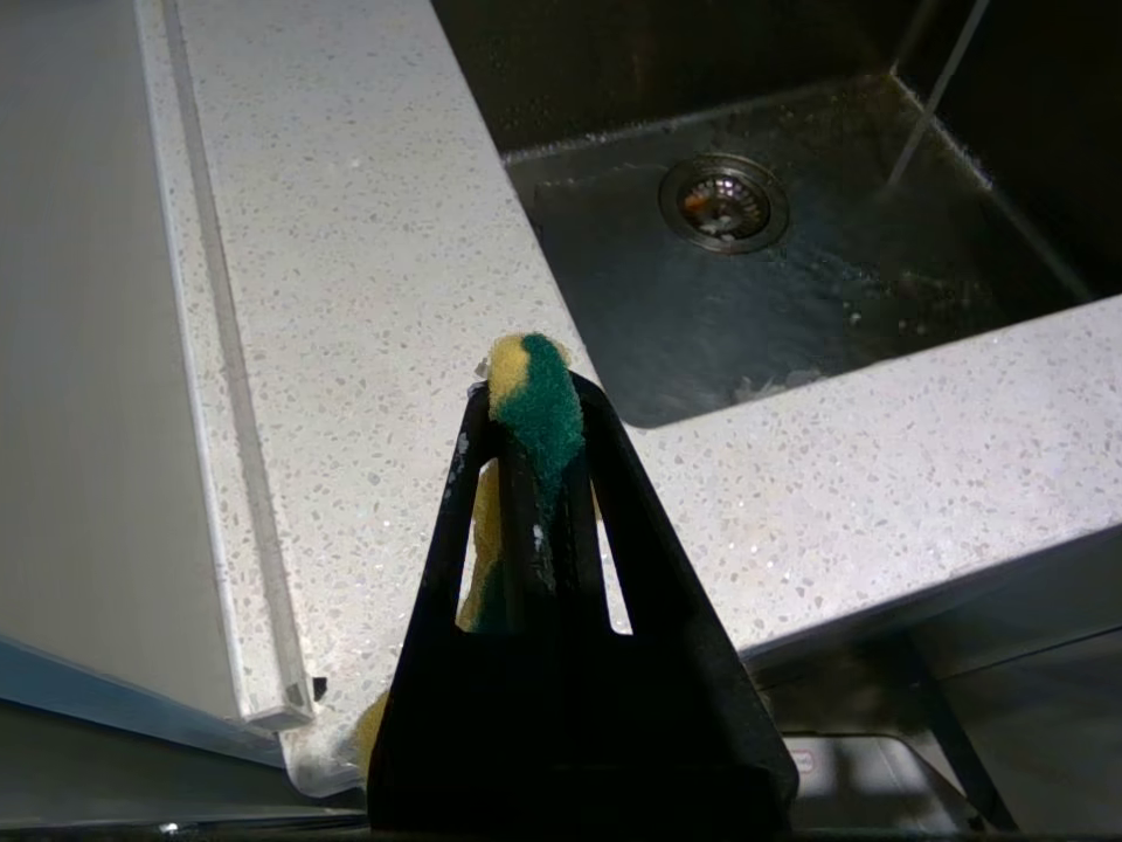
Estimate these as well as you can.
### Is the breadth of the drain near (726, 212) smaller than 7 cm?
No.

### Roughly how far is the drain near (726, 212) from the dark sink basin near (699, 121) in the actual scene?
10.7 cm.

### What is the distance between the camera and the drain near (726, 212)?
69.6 cm.

